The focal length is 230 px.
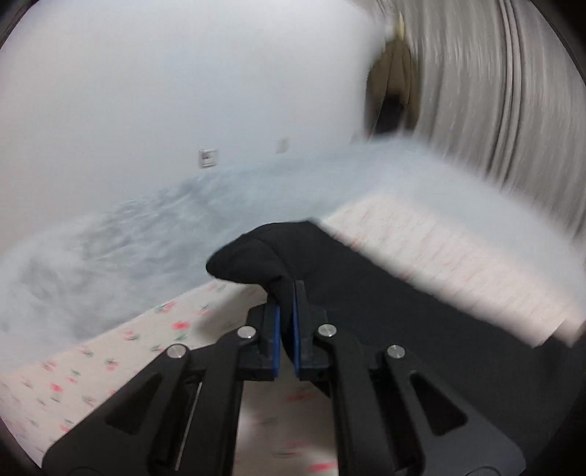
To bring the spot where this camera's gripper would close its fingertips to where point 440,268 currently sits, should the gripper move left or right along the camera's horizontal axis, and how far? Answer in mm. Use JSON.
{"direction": "right", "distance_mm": 184}

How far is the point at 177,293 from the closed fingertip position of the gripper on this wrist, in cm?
10.4

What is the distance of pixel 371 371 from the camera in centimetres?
6.2

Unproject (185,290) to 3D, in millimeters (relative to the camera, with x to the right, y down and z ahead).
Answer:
(-87, 47, 177)

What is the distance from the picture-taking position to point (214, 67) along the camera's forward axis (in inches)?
31.23

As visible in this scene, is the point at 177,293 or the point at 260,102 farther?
the point at 260,102

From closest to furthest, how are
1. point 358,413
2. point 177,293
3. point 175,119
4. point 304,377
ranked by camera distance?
point 358,413 → point 304,377 → point 177,293 → point 175,119

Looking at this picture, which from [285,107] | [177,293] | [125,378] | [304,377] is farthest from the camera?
[285,107]

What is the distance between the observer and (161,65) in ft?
2.09

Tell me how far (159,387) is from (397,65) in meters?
2.03

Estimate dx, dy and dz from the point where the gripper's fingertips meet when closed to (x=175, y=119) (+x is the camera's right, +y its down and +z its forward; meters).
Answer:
(-0.497, -0.568, 0.697)

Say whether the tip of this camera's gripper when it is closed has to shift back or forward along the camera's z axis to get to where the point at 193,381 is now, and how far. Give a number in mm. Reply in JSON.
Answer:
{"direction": "back", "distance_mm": 72}

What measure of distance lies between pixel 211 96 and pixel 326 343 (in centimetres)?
112.5

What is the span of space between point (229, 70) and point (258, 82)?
18.0cm

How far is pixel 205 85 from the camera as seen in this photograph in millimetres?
818

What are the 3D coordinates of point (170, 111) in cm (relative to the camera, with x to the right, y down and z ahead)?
(-51.5, -56.3, 78.9)

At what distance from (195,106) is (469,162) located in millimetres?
1829

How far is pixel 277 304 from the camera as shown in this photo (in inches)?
3.97

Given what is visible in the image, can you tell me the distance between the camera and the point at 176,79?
0.72 meters

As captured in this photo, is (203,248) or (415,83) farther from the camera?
(415,83)

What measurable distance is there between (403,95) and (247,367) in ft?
6.36

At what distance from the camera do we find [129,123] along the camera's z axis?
0.70 metres

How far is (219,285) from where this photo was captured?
0.607 feet

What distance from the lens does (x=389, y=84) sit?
4.371 ft

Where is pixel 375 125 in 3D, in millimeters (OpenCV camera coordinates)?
(773, -963, 1644)

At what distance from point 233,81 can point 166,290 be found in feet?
3.58
